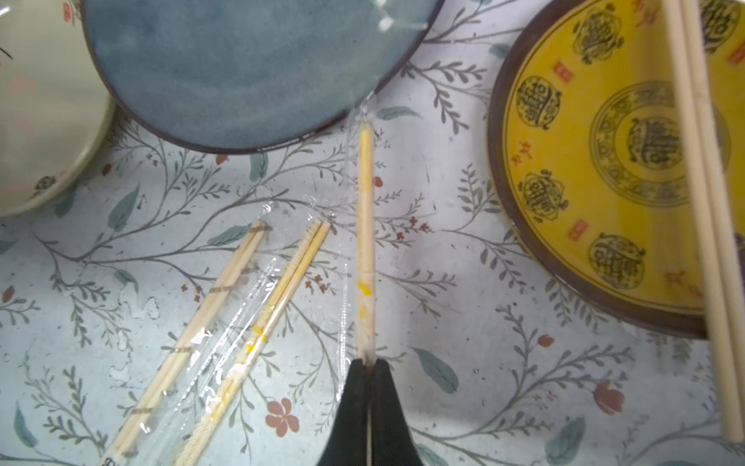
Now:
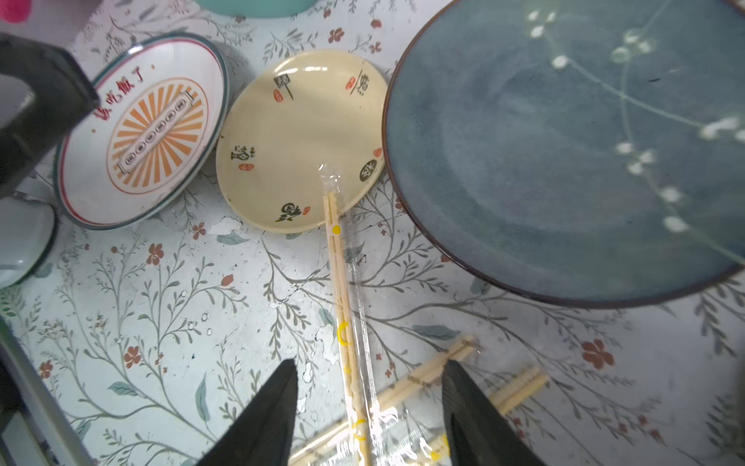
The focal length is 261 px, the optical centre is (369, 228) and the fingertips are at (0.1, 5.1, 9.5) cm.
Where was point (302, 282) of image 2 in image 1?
[89, 255]
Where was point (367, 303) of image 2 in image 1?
[159, 242]
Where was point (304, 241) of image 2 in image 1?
[77, 212]
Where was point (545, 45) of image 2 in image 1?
out of view
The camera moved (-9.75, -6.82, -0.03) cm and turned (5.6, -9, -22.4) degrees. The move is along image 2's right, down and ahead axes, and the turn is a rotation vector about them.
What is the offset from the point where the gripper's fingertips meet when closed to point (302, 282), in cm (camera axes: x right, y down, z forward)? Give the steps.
In image 1: (89, 255)
Lens distortion: small
Corrected for the turn = (89, 255) rotated by (-5.6, 9, 22.4) degrees = (170, 188)
Parallax in x = 170 - 302 = -132 px
Pixels from centre = 170 - 369 = -199 px
Depth = (focal length · move right - pixels from centre · move ahead) / parallax = (261 · (-9.75) - (-199) · (-0.03)) / (-132) = (-2544.75 - 5.97) / (-132) = -2550.72 / (-132) = 19.3 cm
Right of the camera ≈ -4.9 cm
Down from the camera ≈ 3.8 cm
From the fingertips = (right, down, depth) - fingertips = (-4.9, 3.8, 19.3) - (0.1, 5.1, 9.5) = (-5.0, -1.3, 9.8) cm
Is that point where the fingertips would close? no
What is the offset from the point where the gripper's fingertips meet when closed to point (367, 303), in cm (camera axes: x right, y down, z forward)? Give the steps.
In image 1: (159, 242)
Lens distortion: small
Corrected for the turn = (159, 242) rotated by (-5.6, 9, 22.4) degrees = (224, 199)
Parallax in x = 224 - 367 = -143 px
Pixels from centre = 224 - 369 = -145 px
Depth = (focal length · move right - pixels from centre · move ahead) / parallax = (261 · (-9.75) - (-145) · (-0.03)) / (-143) = (-2544.75 - 4.35) / (-143) = -2549.1 / (-143) = 17.8 cm
Right of the camera ≈ -0.2 cm
Down from the camera ≈ 4.8 cm
From the fingertips = (right, down, depth) - fingertips = (-0.2, 4.8, 17.8) - (0.1, 5.1, 9.5) = (-0.3, -0.3, 8.3) cm
Is that point where the fingertips would close? no
